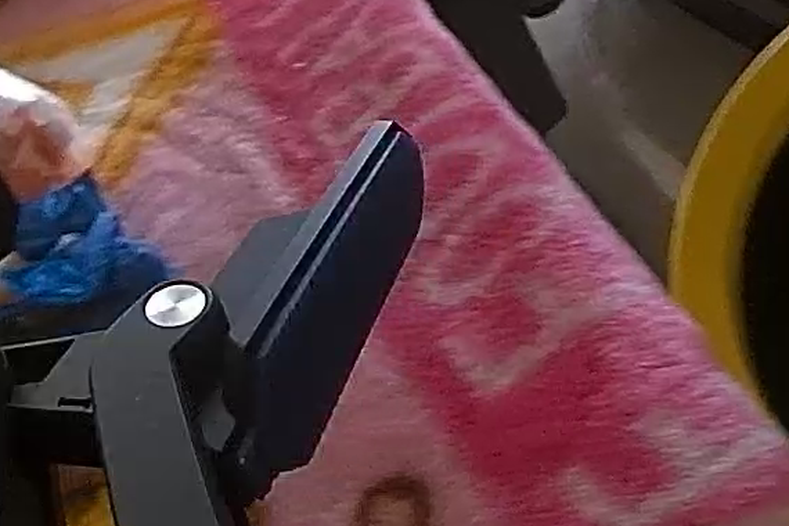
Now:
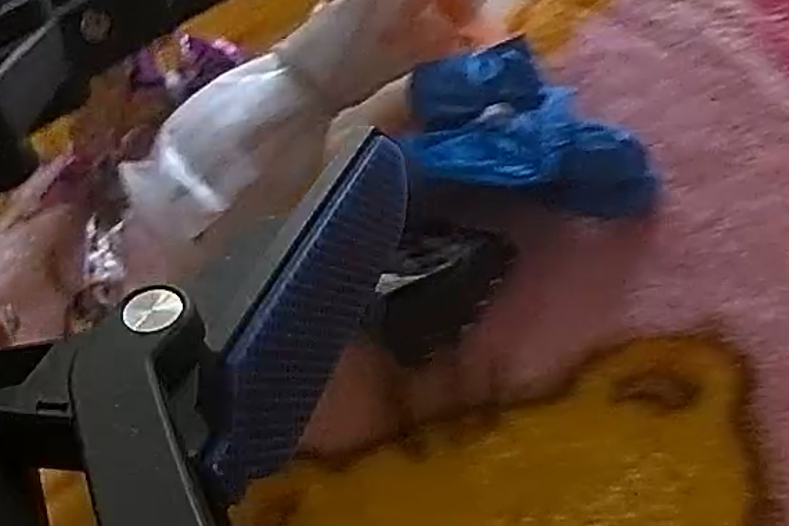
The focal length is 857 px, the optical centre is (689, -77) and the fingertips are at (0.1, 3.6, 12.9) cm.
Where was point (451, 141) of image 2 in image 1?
[36, 271]
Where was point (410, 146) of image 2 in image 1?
[9, 279]
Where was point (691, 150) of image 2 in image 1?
[207, 252]
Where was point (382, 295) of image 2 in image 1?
[1, 407]
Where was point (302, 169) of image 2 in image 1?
out of view
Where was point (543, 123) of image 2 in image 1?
[89, 247]
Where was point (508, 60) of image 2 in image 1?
[76, 194]
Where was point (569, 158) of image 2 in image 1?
[111, 274]
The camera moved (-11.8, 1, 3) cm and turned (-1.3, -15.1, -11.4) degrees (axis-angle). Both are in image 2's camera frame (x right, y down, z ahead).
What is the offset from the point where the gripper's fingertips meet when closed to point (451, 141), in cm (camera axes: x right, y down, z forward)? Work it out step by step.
Match in image 1: (36, 271)
Lens distortion: too large to triangulate
Depth ≈ 25.6 cm
Right of the camera ≈ -7.5 cm
Down from the camera ≈ 6.9 cm
Offset = (right, down, depth) − fingertips = (-7.5, 6.9, 25.6) − (0.1, 3.6, 12.9) = (-7.6, 3.3, 12.7) cm
Is that point where the fingertips would close? no
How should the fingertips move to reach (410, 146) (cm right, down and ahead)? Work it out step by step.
Match in image 1: (9, 279)
Lens distortion: too large to triangulate
Depth ≈ 25.6 cm
Right of the camera ≈ -8.9 cm
Down from the camera ≈ 7.1 cm
Offset = (right, down, depth) − fingertips = (-8.9, 7.1, 25.6) − (0.1, 3.6, 12.9) = (-9.0, 3.5, 12.7) cm
Is that point where the fingertips would close? no
